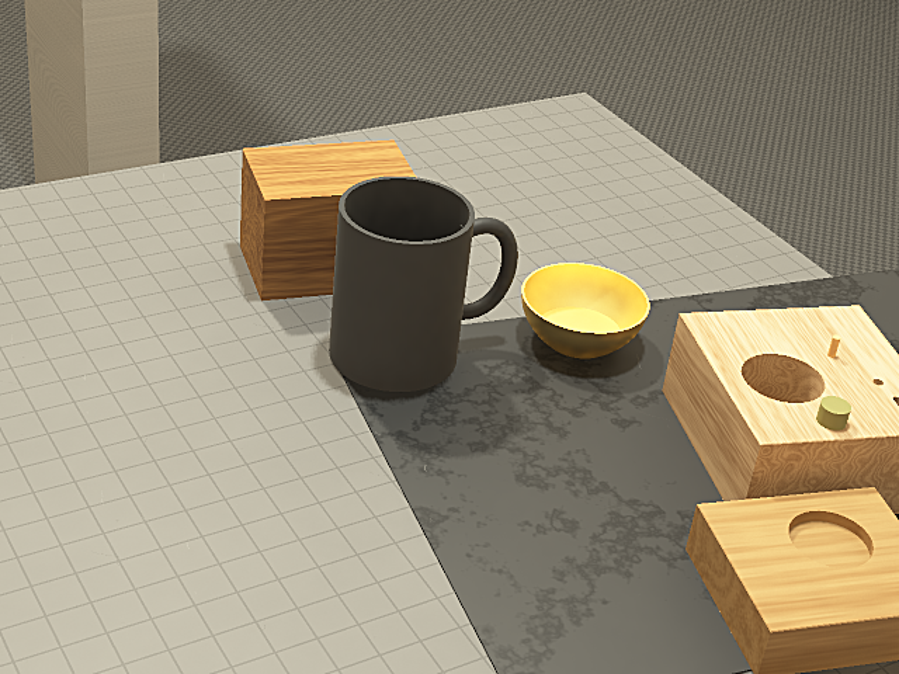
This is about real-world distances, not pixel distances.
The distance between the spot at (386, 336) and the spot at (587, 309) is 0.165 metres.
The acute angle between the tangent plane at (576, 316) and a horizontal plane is 0 deg.
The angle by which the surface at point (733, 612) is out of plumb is 0 deg.
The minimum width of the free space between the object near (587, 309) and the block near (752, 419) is 0.028 metres.
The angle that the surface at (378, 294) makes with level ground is 90 deg.
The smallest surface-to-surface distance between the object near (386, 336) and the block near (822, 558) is 0.187 metres.
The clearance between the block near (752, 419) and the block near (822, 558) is 0.011 metres.
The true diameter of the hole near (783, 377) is 0.047 metres.
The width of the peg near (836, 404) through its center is 0.016 metres.
